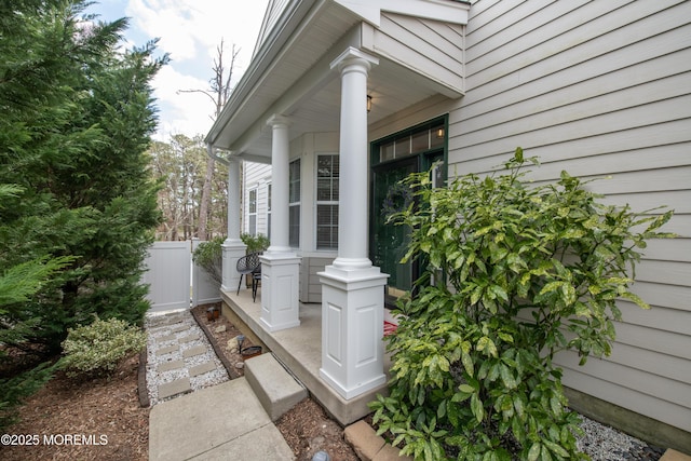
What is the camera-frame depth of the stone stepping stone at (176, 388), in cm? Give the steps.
Opposite edges: (157, 393), (190, 383)
Real size parallel to the image plane ≈ 34.7 cm
Size in pixels = sqrt((190 - 157)^2 + (393 - 383)^2) = 34 px
Focal length ≈ 280 px
Depth = focal length * real size / size in pixels = 280 * 34.7 / 34 = 285.8 cm
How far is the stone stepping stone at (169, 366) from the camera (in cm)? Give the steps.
Opposite edges: (156, 368), (184, 363)
Real size parallel to the image plane ≈ 32.9 cm
Size in pixels = sqrt((184 - 156)^2 + (368 - 363)^2) = 28 px
Depth = focal length * real size / size in pixels = 280 * 32.9 / 28 = 329.0 cm
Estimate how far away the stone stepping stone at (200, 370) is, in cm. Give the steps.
Opposite edges: (189, 373), (215, 365)
Real size parallel to the image plane ≈ 31.7 cm
Size in pixels = sqrt((215 - 189)^2 + (373 - 365)^2) = 27 px
Depth = focal length * real size / size in pixels = 280 * 31.7 / 27 = 328.7 cm
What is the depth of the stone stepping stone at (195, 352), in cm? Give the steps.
Opposite edges: (182, 354), (206, 348)
Real size parallel to the image plane ≈ 32.1 cm
Size in pixels = sqrt((206 - 182)^2 + (354 - 348)^2) = 25 px
Depth = focal length * real size / size in pixels = 280 * 32.1 / 25 = 359.5 cm
